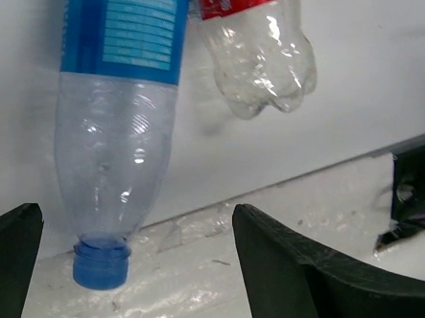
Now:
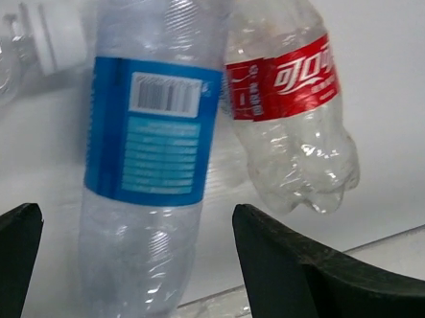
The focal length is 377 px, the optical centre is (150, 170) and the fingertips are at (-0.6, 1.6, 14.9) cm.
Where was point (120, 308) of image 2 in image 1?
[97, 212]
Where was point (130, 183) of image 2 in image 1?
[112, 54]
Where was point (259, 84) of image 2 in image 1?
out of view
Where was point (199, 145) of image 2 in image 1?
[175, 22]
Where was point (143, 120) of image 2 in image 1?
out of view
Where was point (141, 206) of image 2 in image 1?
[122, 78]
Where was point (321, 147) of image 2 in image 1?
[284, 43]
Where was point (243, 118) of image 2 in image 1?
[211, 16]
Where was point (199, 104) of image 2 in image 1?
out of view
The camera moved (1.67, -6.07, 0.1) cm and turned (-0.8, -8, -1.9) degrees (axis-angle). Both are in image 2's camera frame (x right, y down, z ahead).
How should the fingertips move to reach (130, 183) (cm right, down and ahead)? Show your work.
In image 1: (112, 54)
Lens distortion: small
Corrected for the turn = (112, 54) rotated by (0.8, 8, 1.9) degrees = (169, 48)
Disparity in y = 48 - 183 = -135 px
Pixels from centre = 48 - 170 = -122 px
Depth = (focal length × move down - pixels from centre × move ahead) / disparity = (377 × (-6.07) - (-122) × 0.1) / (-135) = (-2288.39 - (-12.2)) / (-135) = -2276.19 / (-135) = 16.9 cm
Right of the camera = (x - centre x) × depth / focal length = (130 - 150) × 16.9 / 377 = -0.9 cm
Down from the camera = (y - centre y) × depth / focal length = (183 - 170) × 16.9 / 377 = 0.6 cm
From the fingertips = (right, down, depth) - fingertips = (-0.9, 0.6, 16.9) - (-0.6, 1.6, 14.9) = (-0.3, -1.0, 2.0) cm
Between the fingers? no
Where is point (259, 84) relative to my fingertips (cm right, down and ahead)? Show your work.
In image 1: out of view, so can't triangulate
Estimated depth ≈ 18.9 cm
Right of the camera = (x - centre x) × depth / focal length = (259 - 150) × 18.9 / 377 = 5.5 cm
Down from the camera = (y - centre y) × depth / focal length = (84 - 170) × 18.9 / 377 = -4.3 cm
From the fingertips = (right, down, depth) - fingertips = (5.5, -4.3, 18.9) - (-0.6, 1.6, 14.9) = (6.1, -5.9, 4.0) cm
Between the fingers? no
